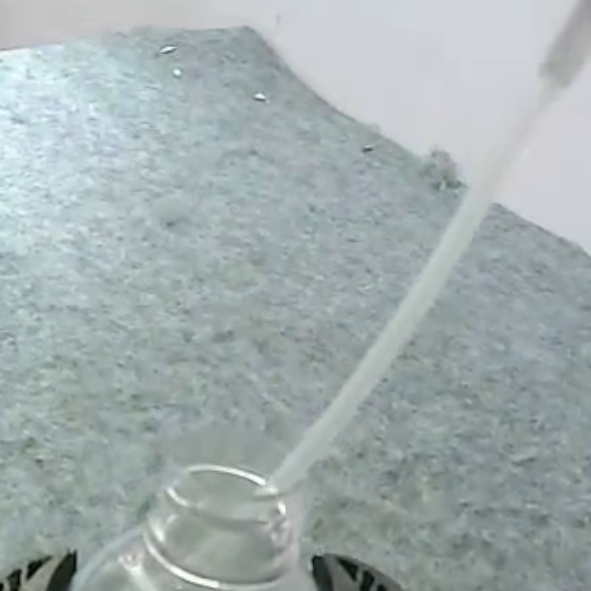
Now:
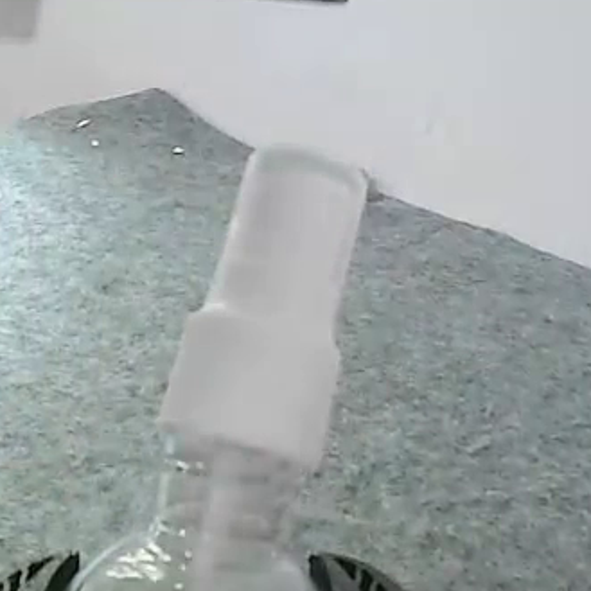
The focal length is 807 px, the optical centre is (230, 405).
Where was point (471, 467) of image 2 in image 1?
[514, 477]
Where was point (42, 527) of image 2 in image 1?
[82, 455]
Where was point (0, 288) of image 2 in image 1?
[65, 204]
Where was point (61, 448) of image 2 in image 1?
[109, 380]
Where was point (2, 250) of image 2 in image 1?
[71, 166]
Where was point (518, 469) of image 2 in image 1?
[560, 487]
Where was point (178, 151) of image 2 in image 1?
[260, 97]
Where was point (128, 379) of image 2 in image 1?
[183, 323]
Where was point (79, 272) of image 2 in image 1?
[146, 203]
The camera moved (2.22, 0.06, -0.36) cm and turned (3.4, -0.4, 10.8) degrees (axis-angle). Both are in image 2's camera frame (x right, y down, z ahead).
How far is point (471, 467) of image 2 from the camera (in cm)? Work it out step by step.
Same point in image 1: (514, 477)
Lens distortion: small
Without the rotation = (514, 477) rotated by (-3.4, 0.4, -10.8) degrees = (535, 470)
Disparity in x = 535 - 471 = 64 px
Pixels from centre = 535 - 230 = 305 px
Depth = (focal length * move right - pixels from centre * move ahead) / disparity = (807 * 2.22 - 305 * (-0.36)) / 64 = (1791.54 - (-109.8)) / 64 = 1901.34 / 64 = 29.7 cm
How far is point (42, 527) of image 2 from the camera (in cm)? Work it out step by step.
Same point in image 1: (82, 455)
Lens distortion: small
Without the rotation = (82, 455) rotated by (-3.4, 0.4, -10.8) degrees = (103, 529)
Disparity in x = 103 - 42 = 61 px
Pixels from centre = 103 - 230 = -127 px
Depth = (focal length * move right - pixels from centre * move ahead) / disparity = (807 * 2.22 - (-127) * (-0.36)) / 61 = (1791.54 - 45.72) / 61 = 1745.82 / 61 = 28.6 cm
